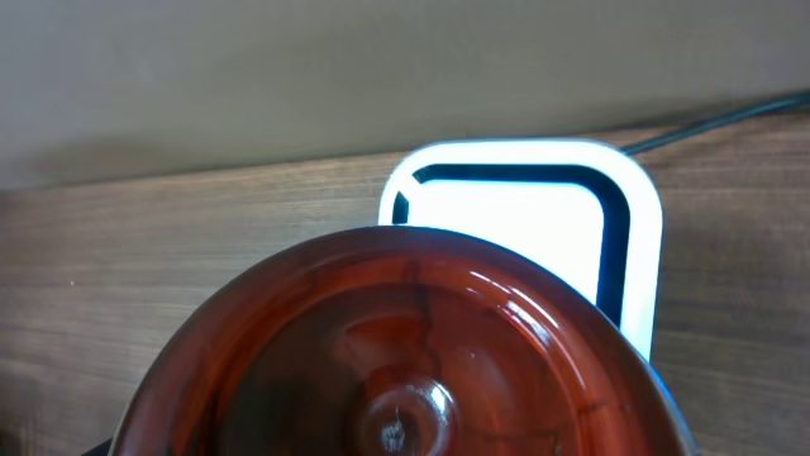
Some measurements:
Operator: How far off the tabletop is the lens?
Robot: 20.6 cm
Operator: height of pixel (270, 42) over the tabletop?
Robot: 10.0 cm
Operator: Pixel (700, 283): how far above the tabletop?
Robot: 0.0 cm
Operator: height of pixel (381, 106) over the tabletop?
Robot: 4.1 cm
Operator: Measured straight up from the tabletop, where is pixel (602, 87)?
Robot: 3.1 cm
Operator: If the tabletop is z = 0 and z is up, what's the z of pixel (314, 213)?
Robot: 0.0 cm
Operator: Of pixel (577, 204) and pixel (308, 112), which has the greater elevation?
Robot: pixel (577, 204)
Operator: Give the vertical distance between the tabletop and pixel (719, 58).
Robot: 3.9 cm
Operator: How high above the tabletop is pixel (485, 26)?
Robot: 8.0 cm
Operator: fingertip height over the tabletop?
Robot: 11.5 cm
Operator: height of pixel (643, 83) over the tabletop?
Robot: 2.9 cm
